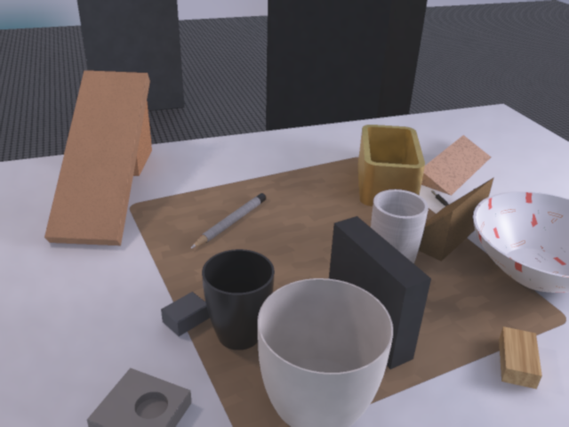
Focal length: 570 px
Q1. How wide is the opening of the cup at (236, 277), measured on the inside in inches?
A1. 2.4

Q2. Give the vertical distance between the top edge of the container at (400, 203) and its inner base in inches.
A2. 2.8

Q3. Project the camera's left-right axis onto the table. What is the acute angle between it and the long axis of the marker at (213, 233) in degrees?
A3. 56

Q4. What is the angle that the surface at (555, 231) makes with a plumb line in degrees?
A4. 44

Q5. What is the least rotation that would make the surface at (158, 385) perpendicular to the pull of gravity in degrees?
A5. 0

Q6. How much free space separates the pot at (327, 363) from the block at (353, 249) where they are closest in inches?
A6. 0.9

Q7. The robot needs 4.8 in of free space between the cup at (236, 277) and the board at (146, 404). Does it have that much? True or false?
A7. false

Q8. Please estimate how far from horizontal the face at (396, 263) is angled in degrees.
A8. 0

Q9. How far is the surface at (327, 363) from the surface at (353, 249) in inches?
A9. 4.2

